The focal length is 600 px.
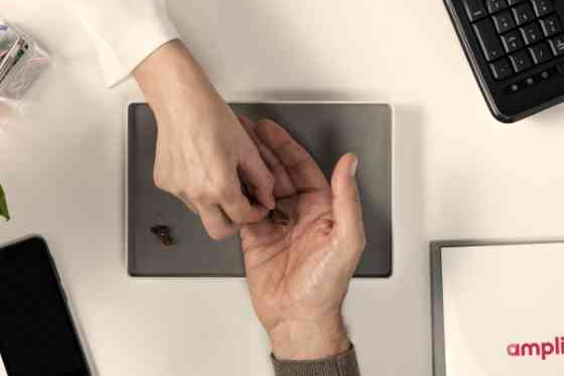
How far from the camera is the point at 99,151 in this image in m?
0.66

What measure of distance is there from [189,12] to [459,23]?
0.29 meters

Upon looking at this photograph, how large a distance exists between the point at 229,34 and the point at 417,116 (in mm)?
225

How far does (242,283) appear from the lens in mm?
662

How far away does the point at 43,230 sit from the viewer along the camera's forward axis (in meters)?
0.65

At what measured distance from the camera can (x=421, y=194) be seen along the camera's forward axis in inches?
26.3

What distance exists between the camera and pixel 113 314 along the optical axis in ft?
2.16

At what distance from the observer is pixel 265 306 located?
0.64 meters

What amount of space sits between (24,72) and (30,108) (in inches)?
1.8

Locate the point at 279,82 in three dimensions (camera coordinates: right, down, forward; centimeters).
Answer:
(0, -12, 67)

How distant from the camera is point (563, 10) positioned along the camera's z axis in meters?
0.64

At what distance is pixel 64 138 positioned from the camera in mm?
654

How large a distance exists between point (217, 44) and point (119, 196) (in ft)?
0.65

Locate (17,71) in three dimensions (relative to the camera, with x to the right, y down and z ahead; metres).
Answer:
(-0.27, -0.12, 0.60)

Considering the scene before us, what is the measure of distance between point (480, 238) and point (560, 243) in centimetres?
8

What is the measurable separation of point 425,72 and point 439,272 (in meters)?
0.22

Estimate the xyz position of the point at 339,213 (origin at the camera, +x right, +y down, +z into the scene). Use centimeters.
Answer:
(6, 2, 59)

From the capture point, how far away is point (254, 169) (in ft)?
1.93
